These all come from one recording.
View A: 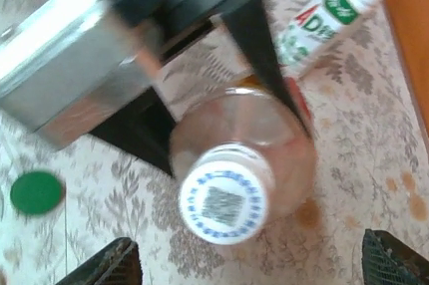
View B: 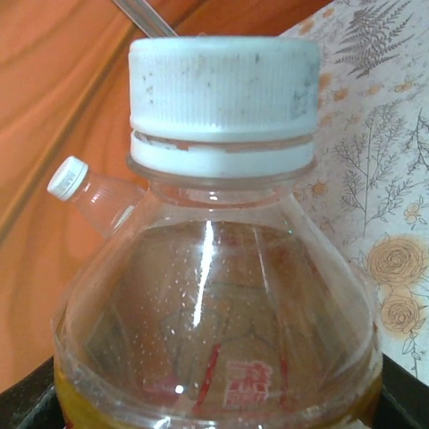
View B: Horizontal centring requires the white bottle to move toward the right.
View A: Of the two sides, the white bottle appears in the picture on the right.
